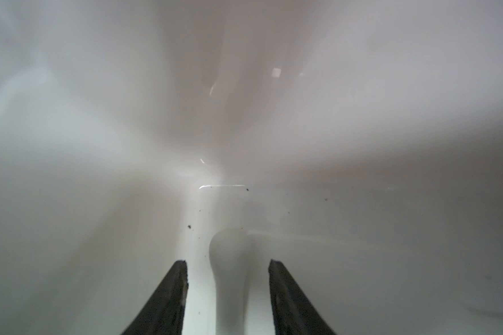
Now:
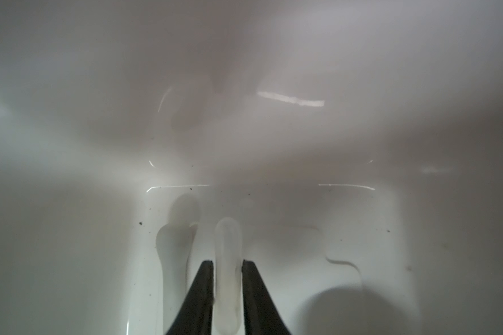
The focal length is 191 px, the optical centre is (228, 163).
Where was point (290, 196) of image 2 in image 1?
[391, 204]
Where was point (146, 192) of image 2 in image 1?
[196, 191]
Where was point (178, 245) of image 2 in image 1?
[233, 257]
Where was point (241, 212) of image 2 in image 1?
[315, 222]
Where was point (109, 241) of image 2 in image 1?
[156, 243]
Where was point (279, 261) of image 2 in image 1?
[378, 295]
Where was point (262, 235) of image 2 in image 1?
[348, 255]
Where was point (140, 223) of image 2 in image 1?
[189, 227]
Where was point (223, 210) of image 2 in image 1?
[289, 218]
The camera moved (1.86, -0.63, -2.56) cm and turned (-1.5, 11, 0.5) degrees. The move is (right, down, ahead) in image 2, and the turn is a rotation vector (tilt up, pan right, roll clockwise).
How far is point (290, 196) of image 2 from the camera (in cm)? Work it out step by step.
In image 1: (391, 204)
Lens distortion: small
With the camera's turn undone = (391, 204) rotated by (1.5, -11, -0.5) degrees = (336, 193)
Disparity in x = 336 - 290 = 46 px
Pixels from centre = 336 - 228 = 108 px
Depth = (focal length * move right - pixels from centre * move ahead) / disparity = (191 * 1.86 - 108 * (-2.56)) / 46 = (355.26 - (-276.48)) / 46 = 631.74 / 46 = 13.7 cm
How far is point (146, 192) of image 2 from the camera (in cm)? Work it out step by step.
In image 1: (196, 191)
Lens distortion: small
With the camera's turn undone = (196, 191) rotated by (1.5, -11, -0.5) degrees = (157, 188)
Disparity in x = 157 - 146 = 11 px
Pixels from centre = 157 - 228 = -71 px
Depth = (focal length * move right - pixels from centre * move ahead) / disparity = (191 * 1.86 - (-71) * (-2.56)) / 11 = (355.26 - 181.76) / 11 = 173.5 / 11 = 15.8 cm
